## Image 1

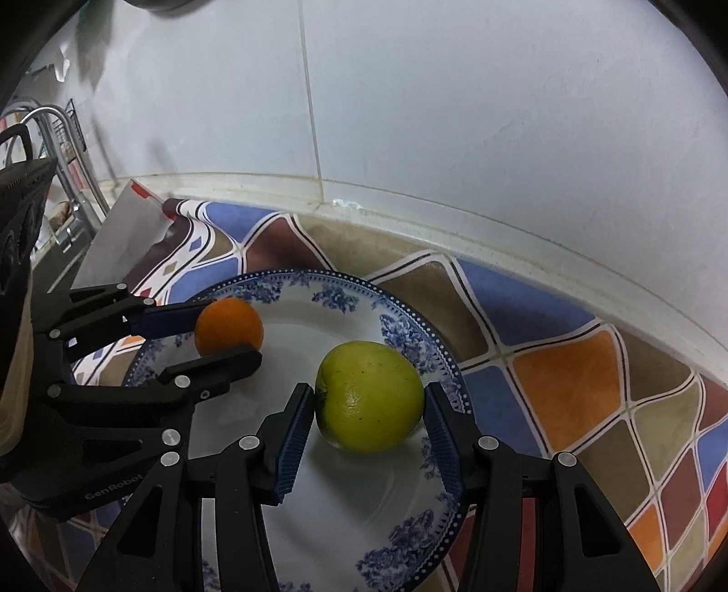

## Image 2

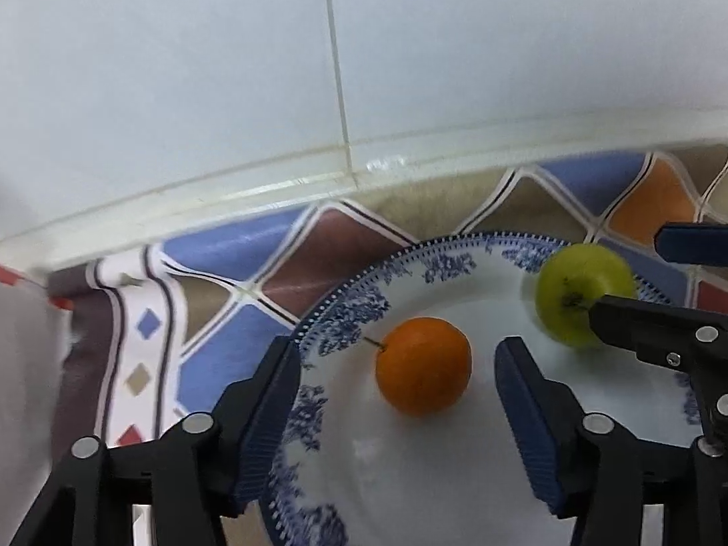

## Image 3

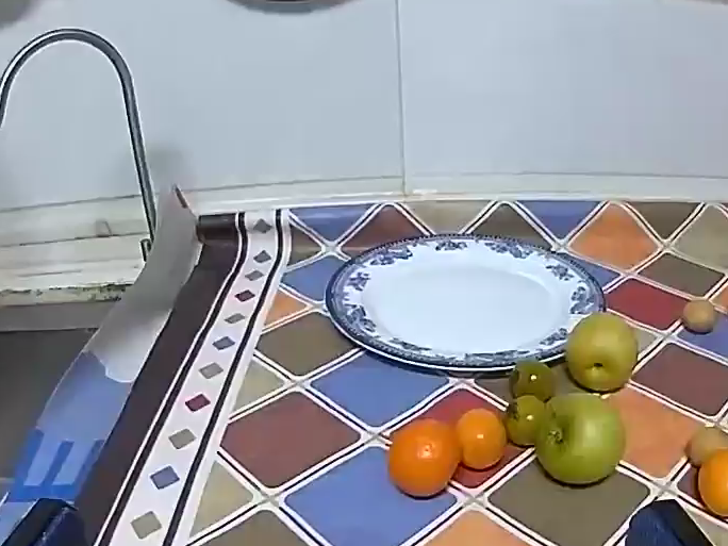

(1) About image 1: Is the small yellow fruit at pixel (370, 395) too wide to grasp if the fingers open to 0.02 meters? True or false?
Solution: True
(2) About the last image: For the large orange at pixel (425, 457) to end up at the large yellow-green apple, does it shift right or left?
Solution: Right
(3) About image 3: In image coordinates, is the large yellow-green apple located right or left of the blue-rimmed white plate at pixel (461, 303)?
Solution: Right
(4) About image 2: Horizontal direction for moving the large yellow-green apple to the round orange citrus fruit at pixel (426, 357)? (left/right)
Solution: Left
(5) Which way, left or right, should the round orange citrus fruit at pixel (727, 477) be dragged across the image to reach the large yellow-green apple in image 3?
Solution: Left
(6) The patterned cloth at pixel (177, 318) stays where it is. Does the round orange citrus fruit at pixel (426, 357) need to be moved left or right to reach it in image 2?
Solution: Left
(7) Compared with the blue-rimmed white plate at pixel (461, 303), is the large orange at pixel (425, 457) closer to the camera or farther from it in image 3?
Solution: Closer
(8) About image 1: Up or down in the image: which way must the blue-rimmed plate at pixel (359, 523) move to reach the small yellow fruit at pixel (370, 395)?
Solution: Up
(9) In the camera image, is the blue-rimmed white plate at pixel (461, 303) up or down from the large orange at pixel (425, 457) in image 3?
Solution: Up
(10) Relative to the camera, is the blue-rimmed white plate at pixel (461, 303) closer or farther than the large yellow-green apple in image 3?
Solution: Farther
